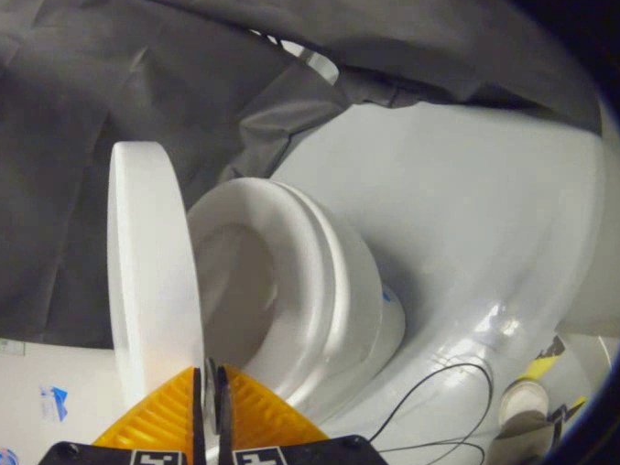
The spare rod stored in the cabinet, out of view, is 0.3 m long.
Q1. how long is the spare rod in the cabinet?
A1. 0.3 m

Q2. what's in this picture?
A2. A wrist or gripper camera view of a small white toilet-like object with its lid raised, with orange gripper fingers at the bottom and dark fabric behind.

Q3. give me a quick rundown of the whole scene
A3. Two orange gripper fingers come in from the bottom edge, by the raised lid of a white toilet-shaped object. Dark creased fabric covers the upper left, and a big smooth pale surface fills much of the right. There's a thin black cable at the lower right and some blue scraps at the lower left.

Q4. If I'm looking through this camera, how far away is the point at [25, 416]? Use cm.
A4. Its depth is about 19.4 cm.

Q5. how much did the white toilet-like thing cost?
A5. Can't tell from a photo.

